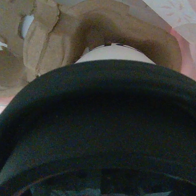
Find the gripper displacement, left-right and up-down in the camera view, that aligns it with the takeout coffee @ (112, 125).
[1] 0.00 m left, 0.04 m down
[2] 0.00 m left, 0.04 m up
2
